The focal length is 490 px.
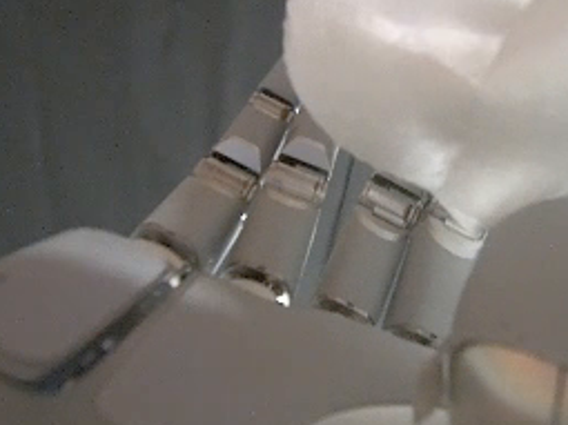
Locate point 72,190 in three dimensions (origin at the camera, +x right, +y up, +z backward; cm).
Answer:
(-25.1, 2.6, -66.1)

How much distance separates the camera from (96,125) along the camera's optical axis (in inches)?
24.26

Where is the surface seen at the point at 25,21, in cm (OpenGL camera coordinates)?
(-26.0, 18.4, -56.2)

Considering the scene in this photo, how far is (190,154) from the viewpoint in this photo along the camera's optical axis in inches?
24.73

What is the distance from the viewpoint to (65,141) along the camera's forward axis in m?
0.629

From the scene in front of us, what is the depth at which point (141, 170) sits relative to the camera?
2.103 feet

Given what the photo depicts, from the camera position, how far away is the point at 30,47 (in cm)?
57.6

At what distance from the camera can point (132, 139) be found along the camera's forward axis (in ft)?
2.041

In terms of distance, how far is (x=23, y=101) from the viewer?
60.7 cm

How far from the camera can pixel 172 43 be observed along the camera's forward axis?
563 millimetres

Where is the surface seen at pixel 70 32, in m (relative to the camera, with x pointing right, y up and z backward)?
(-0.218, 0.176, -0.565)

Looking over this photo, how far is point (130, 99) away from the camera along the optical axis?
0.597 m
